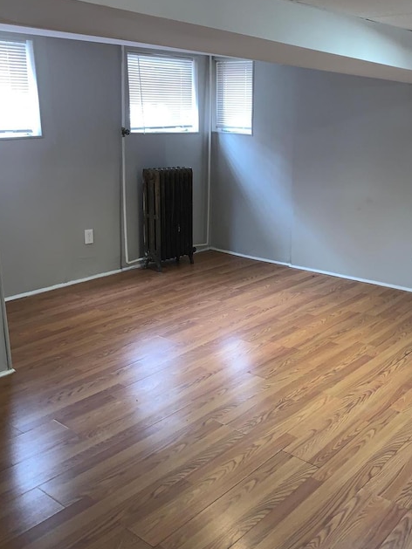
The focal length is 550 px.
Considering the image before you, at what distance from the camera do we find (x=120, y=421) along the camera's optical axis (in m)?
2.65

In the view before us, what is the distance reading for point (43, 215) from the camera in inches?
171

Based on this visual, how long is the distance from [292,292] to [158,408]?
2010 mm

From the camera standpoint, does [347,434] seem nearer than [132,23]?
No

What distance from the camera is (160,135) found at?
16.7 ft

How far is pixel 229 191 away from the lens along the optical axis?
547cm

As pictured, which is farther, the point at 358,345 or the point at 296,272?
the point at 296,272

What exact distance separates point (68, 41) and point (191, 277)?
2.14m

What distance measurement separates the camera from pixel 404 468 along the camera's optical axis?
230 centimetres

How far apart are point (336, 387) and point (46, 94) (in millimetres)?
2996

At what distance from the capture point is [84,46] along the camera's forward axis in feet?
14.2

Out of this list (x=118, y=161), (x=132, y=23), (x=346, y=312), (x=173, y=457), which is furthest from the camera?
(x=118, y=161)

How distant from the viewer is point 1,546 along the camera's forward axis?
1903 millimetres

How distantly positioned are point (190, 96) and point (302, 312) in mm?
2531

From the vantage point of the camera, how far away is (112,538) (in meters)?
1.94

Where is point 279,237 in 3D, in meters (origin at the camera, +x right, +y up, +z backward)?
(0.70, 0.35, -5.19)

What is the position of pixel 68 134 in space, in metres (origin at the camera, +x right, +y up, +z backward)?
(-1.09, 1.11, -4.38)

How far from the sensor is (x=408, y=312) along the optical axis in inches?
158

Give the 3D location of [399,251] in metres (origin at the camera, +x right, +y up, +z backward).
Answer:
(1.58, 0.19, -4.45)

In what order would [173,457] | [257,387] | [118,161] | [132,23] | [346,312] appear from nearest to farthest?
[132,23]
[173,457]
[257,387]
[346,312]
[118,161]

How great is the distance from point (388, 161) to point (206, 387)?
8.21ft

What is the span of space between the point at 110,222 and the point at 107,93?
3.54 feet

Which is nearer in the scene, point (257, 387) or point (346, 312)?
point (257, 387)
